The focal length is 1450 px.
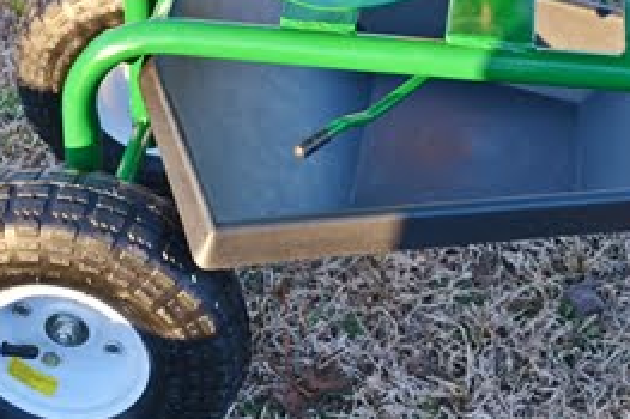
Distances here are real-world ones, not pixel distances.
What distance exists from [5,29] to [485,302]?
940mm

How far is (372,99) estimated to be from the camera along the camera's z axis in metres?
1.81

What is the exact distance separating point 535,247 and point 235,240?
0.64m

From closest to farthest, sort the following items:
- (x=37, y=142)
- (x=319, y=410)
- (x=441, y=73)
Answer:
(x=441, y=73)
(x=319, y=410)
(x=37, y=142)

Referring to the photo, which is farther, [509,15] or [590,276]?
[590,276]

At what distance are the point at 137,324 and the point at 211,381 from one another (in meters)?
0.11

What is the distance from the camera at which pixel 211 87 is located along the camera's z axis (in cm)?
164

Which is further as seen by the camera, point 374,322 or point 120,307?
point 374,322

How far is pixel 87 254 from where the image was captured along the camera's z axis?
151 cm

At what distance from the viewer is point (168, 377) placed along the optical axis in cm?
159

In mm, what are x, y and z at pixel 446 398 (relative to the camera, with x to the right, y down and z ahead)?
(164, 235, 1821)

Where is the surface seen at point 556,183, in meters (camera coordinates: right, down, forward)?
(0.28, -0.03, 1.66)

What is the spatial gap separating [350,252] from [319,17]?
0.24m

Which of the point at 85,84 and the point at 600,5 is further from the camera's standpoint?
the point at 600,5

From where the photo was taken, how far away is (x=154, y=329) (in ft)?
5.07

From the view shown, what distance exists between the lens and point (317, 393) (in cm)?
183

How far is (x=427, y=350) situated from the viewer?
6.16ft

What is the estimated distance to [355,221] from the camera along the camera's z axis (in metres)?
1.48

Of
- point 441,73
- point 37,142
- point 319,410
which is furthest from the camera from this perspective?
point 37,142

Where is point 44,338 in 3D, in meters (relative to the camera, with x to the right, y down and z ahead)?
(-0.30, 0.14, 1.66)

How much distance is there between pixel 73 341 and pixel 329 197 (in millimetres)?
319

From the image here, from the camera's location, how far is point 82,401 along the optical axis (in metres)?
1.69

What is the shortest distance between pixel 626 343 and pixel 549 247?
19cm
